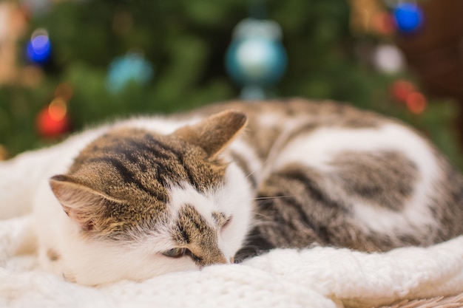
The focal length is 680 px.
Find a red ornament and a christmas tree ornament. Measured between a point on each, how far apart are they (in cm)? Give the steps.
Red ornament: pixel (53, 120), depth ≈ 79.2 cm
Christmas tree ornament: pixel (256, 56), depth ≈ 78.6 cm
Difference across the image ≈ 24.8 cm
Depth difference = 79.2 − 78.6 = 0.6 cm
Distance = √(difference across the image² + depth difference²) = √(24.8² + 0.6²) = 24.8 cm
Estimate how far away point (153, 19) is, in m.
0.888
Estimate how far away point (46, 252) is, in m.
0.520
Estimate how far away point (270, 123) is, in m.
0.692
